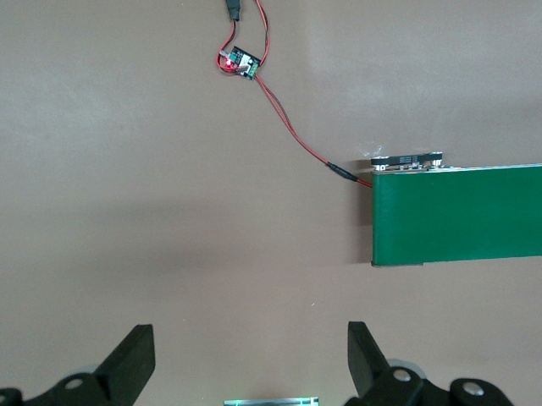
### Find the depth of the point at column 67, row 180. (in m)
approximately 0.579 m

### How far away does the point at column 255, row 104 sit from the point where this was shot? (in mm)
approximately 550 mm

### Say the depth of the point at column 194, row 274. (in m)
approximately 0.614 m

